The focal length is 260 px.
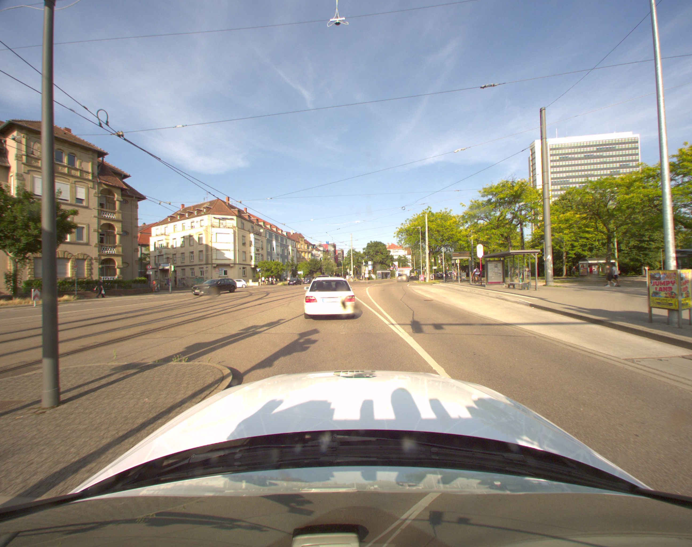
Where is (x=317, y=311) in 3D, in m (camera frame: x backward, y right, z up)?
(-7.94, -1.02, -1.19)

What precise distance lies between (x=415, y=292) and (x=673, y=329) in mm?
15804

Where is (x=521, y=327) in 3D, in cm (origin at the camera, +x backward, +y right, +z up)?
(-698, 461, -148)

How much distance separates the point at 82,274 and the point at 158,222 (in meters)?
40.8

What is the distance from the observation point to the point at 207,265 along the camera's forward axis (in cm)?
5081

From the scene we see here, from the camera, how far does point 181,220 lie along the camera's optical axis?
55.5m

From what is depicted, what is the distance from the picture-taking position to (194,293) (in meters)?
29.0

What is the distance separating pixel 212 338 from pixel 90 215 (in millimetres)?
33739

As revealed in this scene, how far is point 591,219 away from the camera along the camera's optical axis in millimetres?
28514

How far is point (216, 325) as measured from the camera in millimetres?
8148

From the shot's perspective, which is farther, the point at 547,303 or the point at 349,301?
the point at 547,303

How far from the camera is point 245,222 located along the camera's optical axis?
57.6 m

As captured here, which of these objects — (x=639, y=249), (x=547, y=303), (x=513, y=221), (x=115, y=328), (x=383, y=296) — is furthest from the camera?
(x=639, y=249)

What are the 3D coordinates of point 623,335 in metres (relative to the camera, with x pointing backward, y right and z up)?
(-5.74, 6.04, -1.39)

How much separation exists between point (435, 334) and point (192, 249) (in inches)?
2297

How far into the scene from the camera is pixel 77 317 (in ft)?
35.7

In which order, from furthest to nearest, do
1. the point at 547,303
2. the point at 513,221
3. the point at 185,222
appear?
the point at 185,222 → the point at 513,221 → the point at 547,303

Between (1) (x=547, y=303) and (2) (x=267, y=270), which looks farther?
(2) (x=267, y=270)

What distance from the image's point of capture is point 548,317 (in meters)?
8.02

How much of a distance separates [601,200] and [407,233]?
1027 inches

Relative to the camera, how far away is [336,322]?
851 centimetres

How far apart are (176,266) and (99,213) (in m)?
29.2
